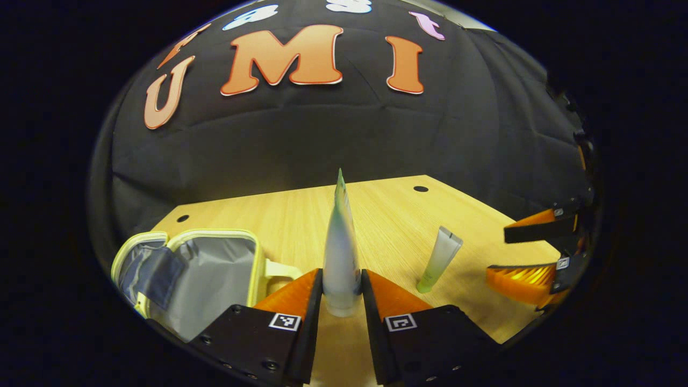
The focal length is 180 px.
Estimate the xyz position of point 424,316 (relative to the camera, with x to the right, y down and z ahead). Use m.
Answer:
(0.041, 0.068, 0.058)

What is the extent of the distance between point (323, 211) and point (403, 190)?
29.8cm

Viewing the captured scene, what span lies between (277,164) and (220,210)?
278 mm

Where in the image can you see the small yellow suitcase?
(204, 273)

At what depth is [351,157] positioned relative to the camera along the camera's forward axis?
59.1 centimetres

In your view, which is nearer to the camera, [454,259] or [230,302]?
[230,302]

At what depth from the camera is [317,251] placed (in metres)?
0.326

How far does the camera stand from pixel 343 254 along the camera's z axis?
10.4 cm

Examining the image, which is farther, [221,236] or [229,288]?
[221,236]

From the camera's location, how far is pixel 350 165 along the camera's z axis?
1.990 ft

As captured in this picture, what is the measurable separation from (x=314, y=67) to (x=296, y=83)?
0.080 meters

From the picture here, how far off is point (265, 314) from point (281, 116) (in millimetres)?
546

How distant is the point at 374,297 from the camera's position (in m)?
0.092

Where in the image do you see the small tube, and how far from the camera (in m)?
(441, 258), 0.165 m

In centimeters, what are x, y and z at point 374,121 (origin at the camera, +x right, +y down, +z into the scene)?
(10.8, -29.1, 52.7)

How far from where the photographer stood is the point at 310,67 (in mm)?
377

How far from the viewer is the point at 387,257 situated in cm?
29.9

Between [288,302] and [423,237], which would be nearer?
[288,302]

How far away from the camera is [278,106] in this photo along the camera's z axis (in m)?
0.433
